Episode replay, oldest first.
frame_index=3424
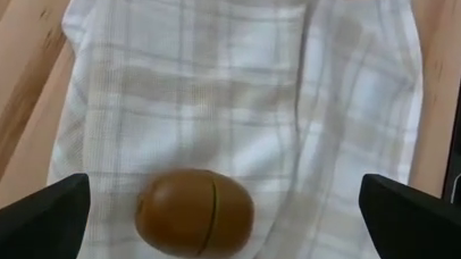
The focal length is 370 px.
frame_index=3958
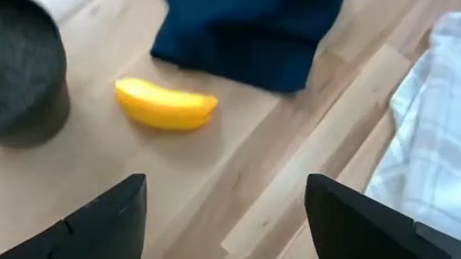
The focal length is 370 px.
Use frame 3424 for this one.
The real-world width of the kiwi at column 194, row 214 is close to 64 mm.
